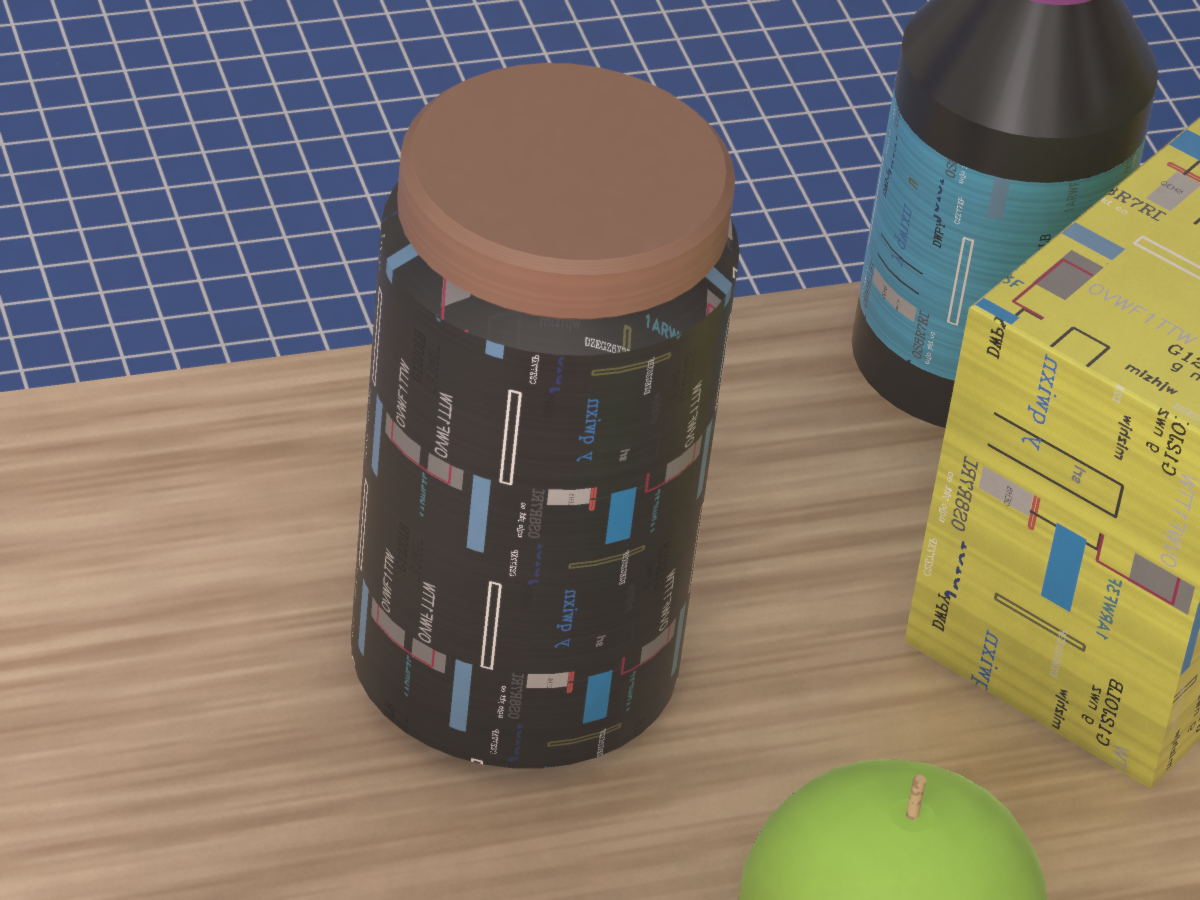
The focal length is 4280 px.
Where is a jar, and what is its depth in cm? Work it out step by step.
Pixel: (541, 412)
Edge pixels: (485, 764), (585, 66)
Apparent size = √((585 - 485)² + (764 - 66)²) = 705 px
Actual size ≈ 15.1 cm
Distance = focal length · actual size / apparent size = 4280 · 15.1 / 705 = 91.7 cm
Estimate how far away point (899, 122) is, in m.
0.97
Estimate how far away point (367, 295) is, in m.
2.00
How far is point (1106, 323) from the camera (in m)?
0.89
